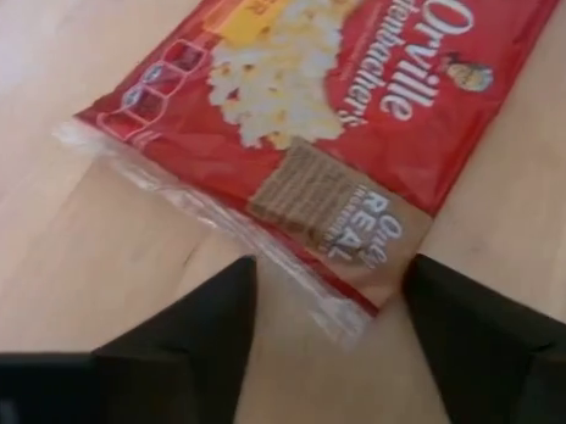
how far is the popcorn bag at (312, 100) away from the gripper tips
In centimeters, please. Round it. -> 5
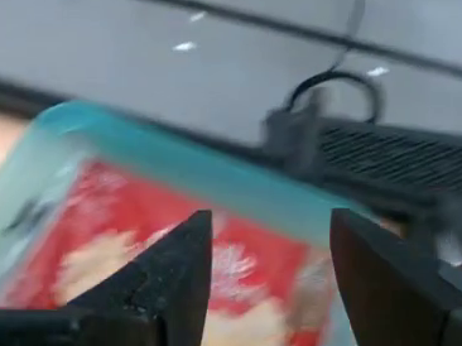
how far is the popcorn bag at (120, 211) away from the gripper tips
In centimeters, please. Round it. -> 12
